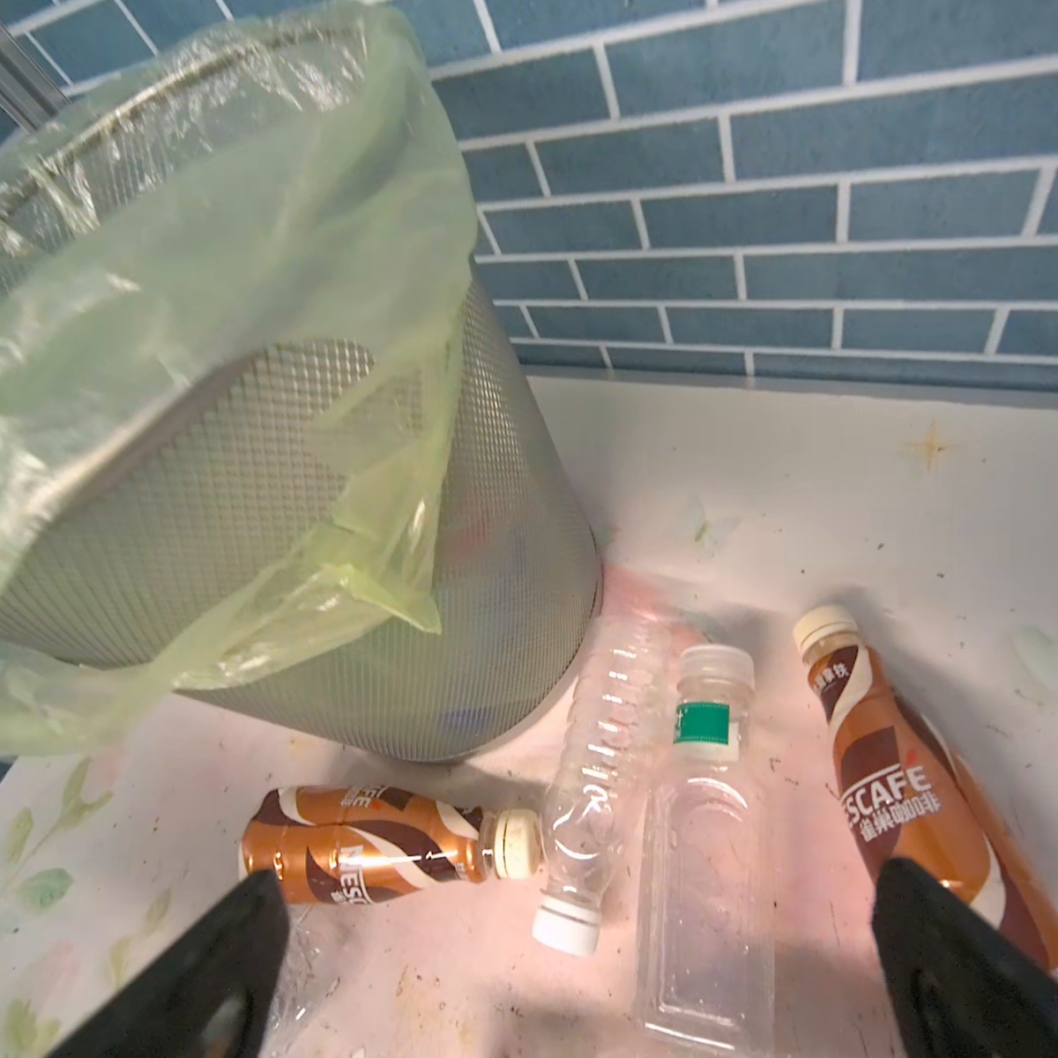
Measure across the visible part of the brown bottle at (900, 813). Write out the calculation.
Physical size ≈ 5.5 cm
Opposite edges: (857, 842), (967, 770)
Size in the image = √((967 − 857)² + (842 − 770)²) = 131 px
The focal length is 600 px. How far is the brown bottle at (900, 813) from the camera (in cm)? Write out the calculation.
Distance = focal length × physical size ÷ size in the image = 600 × 5.5 ÷ 131 = 25.2 cm
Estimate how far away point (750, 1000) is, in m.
0.246
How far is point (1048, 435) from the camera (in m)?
0.362
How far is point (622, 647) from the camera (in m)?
0.382
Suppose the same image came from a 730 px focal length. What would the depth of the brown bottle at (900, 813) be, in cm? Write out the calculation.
Distance = focal length × physical size ÷ size in the image = 730 × 5.5 ÷ 131 = 30.6 cm
